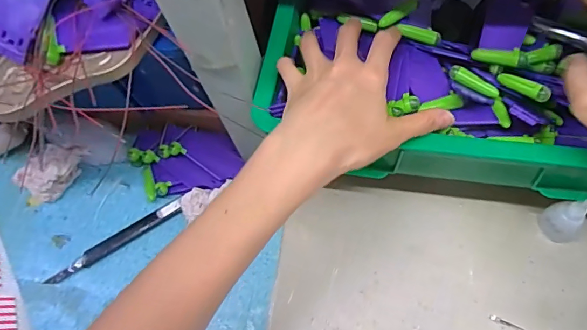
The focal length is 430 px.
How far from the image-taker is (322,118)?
11.02 inches

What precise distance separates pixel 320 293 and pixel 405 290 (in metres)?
0.085

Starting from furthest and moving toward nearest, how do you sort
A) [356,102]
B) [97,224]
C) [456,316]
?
[97,224] → [456,316] → [356,102]

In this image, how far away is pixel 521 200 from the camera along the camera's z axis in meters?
0.413

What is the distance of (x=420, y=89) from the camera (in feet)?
1.168

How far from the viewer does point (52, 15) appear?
1.162ft

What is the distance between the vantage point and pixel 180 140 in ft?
1.576

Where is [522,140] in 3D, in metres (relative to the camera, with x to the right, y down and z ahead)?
(0.189, -0.020, 0.337)

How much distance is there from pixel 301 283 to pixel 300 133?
0.207 m

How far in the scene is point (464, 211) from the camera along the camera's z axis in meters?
0.440

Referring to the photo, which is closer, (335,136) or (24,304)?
(335,136)

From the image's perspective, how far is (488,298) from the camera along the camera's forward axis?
0.395 meters

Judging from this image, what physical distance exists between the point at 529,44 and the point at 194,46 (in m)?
0.287

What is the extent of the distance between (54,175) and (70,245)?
75mm

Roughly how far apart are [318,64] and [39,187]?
1.129 feet

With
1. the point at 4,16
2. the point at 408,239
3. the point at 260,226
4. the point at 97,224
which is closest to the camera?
the point at 260,226

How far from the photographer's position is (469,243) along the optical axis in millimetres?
424

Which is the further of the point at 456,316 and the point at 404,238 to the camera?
the point at 404,238

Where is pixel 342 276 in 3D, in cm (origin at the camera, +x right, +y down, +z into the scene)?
(5.1, 11.5, 42.6)

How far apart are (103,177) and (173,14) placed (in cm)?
27.5

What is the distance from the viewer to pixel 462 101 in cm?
34.6

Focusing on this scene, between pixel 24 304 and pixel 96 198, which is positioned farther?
pixel 96 198

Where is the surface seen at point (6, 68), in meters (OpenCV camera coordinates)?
(-0.216, -0.072, 0.363)
